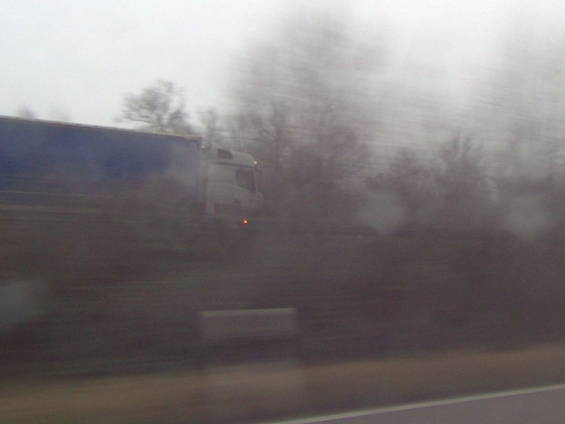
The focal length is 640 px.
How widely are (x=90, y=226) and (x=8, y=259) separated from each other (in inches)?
72.5

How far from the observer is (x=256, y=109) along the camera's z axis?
15842 millimetres

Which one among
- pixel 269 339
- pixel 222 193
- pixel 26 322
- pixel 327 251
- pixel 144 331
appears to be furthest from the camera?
pixel 222 193

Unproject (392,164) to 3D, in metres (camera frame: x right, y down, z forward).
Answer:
(2.24, -0.92, 12.88)

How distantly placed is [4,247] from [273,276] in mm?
3967

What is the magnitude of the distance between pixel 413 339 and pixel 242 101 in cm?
853

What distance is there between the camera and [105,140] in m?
24.3

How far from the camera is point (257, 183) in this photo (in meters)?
15.0

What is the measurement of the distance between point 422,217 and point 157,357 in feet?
22.2

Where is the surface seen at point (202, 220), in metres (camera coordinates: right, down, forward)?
(-1.55, 0.17, 12.82)

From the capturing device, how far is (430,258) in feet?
39.1

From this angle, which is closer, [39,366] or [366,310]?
[39,366]

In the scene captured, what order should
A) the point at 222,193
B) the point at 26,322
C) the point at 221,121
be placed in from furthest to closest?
1. the point at 221,121
2. the point at 222,193
3. the point at 26,322

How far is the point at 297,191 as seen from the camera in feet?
41.3

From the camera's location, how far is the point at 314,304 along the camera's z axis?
1118 centimetres

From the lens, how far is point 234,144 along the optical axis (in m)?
15.8

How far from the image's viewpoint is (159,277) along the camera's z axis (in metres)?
10.5

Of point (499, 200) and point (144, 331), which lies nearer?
point (144, 331)

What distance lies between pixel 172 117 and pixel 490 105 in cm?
1355

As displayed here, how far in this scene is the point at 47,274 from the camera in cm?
975

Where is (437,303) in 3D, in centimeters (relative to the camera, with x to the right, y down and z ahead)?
(281, 160, 1137)

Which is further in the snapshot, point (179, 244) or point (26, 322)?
point (179, 244)

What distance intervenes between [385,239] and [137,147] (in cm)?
1463
